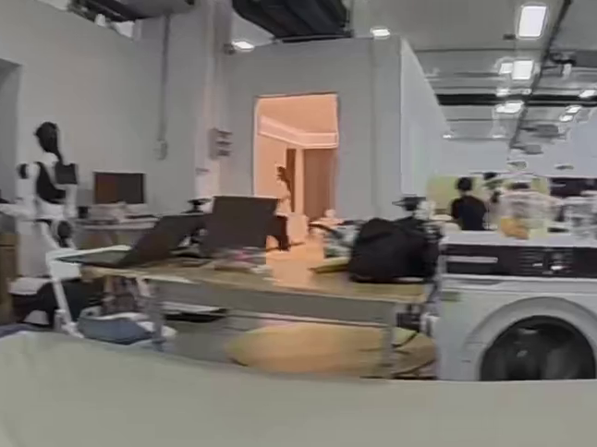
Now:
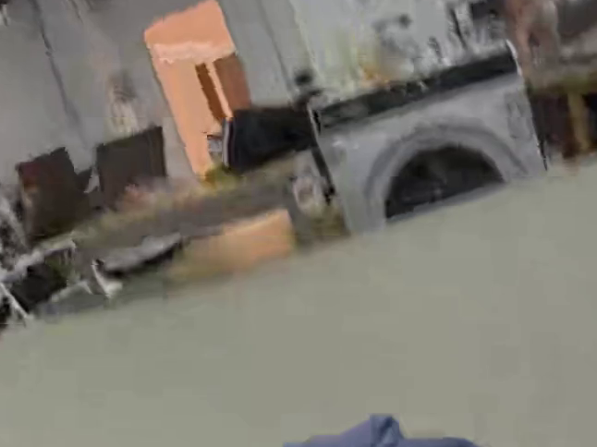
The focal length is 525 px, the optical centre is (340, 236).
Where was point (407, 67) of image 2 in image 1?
[540, 234]
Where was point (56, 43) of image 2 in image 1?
[173, 76]
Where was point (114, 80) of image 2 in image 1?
[214, 133]
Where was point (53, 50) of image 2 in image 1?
[167, 81]
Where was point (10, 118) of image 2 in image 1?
[106, 126]
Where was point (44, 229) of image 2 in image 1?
[139, 254]
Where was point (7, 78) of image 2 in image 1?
[117, 89]
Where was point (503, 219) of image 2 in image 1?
out of view
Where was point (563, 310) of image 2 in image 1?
out of view
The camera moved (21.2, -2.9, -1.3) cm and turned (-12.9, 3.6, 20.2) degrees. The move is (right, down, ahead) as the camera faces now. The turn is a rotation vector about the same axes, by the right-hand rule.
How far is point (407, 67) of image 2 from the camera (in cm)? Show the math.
Match in image 1: (540, 234)
Lens distortion: too large to triangulate
Depth ≈ 138.9 cm
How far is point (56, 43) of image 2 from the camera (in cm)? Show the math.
Match in image 1: (173, 76)
Lens distortion: too large to triangulate
Depth ≈ 554.9 cm
